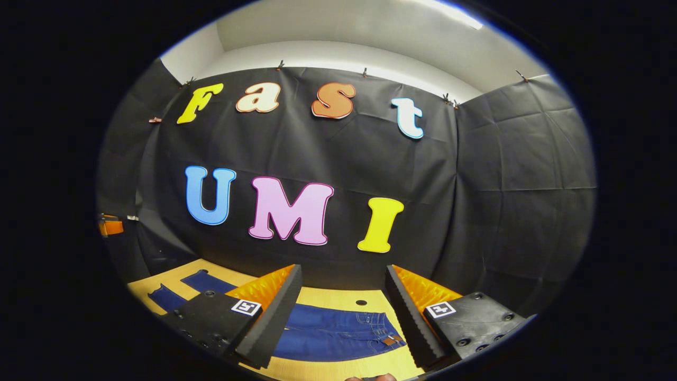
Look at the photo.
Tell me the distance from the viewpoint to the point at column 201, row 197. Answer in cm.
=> 66.2 centimeters
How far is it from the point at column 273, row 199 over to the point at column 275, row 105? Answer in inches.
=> 23.4 inches
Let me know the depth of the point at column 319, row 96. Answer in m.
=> 0.801 meters
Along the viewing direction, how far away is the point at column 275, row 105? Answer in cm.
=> 77.1 centimeters
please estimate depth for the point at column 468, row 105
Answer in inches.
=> 29.8 inches
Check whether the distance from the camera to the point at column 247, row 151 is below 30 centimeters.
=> no
